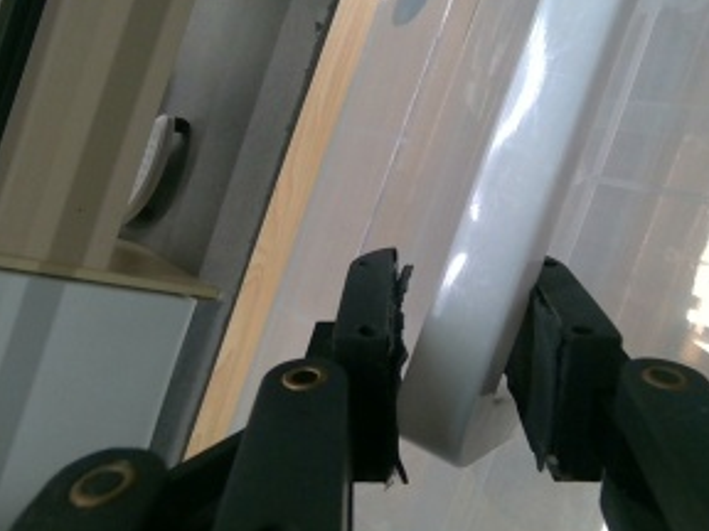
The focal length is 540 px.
### Range to the pale handle strip at (478, 274)?
1. 6.1 cm
2. 8.9 cm
2. 8.9 cm

### Report the depth value at the spot at (510, 40).
1. 35.4 cm
2. 16.3 cm
1. 35.4 cm

### Under 100 cm from the camera, the spot at (119, 77)?
1. No
2. Yes
1. No

